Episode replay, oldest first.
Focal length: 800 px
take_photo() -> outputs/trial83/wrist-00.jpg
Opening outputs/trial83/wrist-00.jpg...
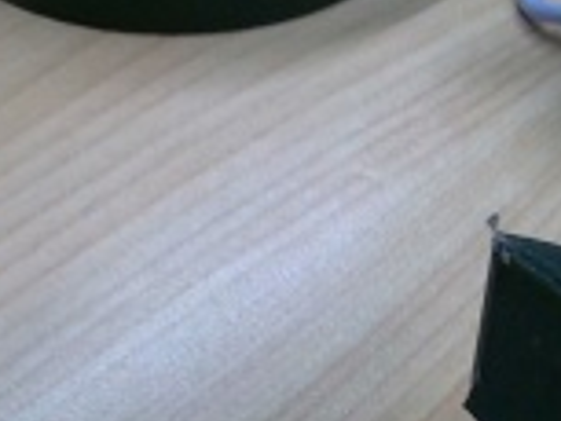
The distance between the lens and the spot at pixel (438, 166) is 7.0 in.
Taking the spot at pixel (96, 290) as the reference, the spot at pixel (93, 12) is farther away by 1.6 in.
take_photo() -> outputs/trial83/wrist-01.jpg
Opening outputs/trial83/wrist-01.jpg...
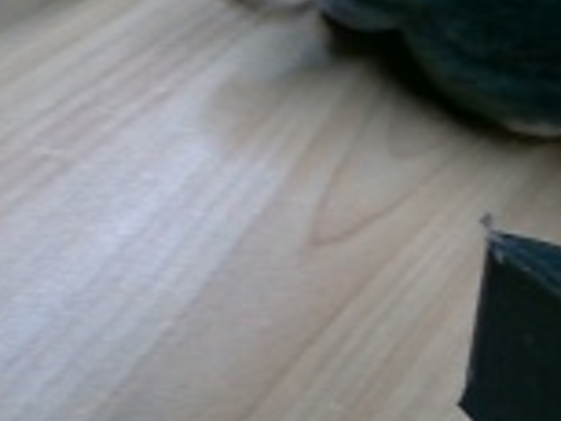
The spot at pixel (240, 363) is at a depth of 5.4 in.
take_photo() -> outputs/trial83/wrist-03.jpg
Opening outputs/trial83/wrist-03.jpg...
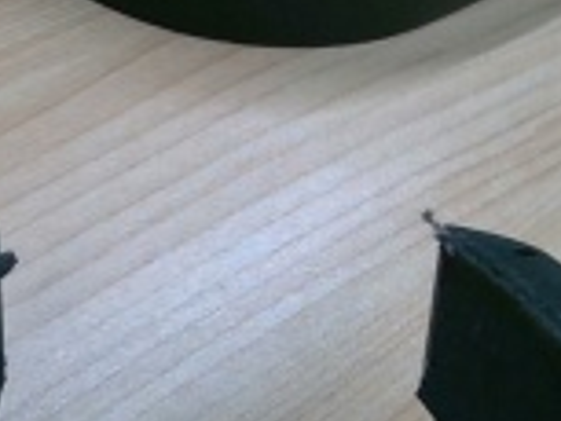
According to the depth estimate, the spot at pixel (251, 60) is 7.4 in from the camera.
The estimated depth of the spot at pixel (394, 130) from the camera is 7.2 in.
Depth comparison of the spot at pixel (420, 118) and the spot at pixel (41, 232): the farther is the spot at pixel (420, 118).
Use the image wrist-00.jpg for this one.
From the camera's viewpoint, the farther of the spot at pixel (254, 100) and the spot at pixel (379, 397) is the spot at pixel (254, 100).
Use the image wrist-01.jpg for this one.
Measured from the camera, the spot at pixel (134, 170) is 6.2 in away.
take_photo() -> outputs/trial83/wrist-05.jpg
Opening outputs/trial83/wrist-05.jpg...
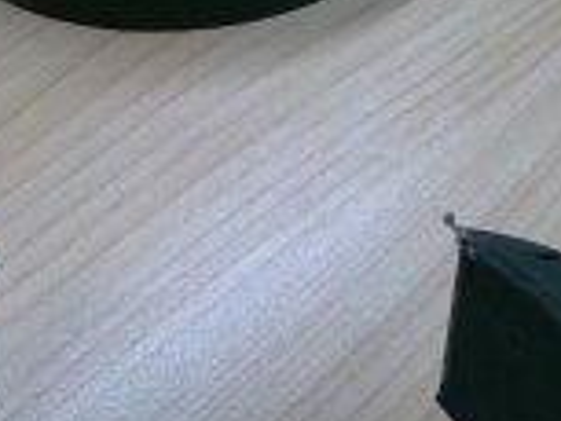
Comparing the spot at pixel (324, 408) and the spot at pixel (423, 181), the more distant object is the spot at pixel (423, 181).
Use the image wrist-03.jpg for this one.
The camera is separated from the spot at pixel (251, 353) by 5.6 in.
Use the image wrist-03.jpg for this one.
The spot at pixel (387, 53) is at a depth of 7.8 in.
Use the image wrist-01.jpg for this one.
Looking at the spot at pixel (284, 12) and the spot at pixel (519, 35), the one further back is the spot at pixel (284, 12).
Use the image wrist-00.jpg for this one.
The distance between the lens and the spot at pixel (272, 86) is 7.3 in.
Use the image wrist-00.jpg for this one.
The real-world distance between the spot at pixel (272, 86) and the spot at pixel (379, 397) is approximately 3.1 in.
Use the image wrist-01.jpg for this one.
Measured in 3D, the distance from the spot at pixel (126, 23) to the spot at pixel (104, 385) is 3.6 in.
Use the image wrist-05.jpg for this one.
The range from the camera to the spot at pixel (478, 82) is 7.6 in.
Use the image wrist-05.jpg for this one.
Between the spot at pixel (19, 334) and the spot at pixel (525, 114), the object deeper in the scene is the spot at pixel (525, 114).
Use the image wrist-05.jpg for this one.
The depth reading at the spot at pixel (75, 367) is 5.6 in.
